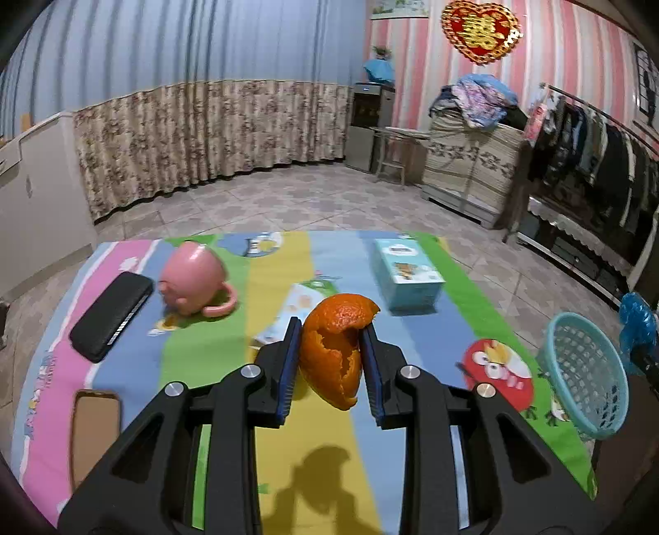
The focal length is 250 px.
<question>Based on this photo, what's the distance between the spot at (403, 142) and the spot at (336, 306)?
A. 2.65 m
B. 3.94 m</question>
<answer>A.</answer>
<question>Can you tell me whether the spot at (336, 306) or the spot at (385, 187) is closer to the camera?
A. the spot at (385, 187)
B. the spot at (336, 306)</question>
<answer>B.</answer>
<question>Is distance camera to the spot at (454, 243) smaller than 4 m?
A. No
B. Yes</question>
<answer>B.</answer>
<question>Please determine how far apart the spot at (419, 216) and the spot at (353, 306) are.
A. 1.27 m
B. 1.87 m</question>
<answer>B.</answer>
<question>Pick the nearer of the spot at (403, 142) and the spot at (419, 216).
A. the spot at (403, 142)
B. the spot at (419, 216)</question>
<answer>B.</answer>
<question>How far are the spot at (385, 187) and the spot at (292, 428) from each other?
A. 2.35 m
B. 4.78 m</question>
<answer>A.</answer>
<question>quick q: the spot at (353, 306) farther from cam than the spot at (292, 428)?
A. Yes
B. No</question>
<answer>B.</answer>
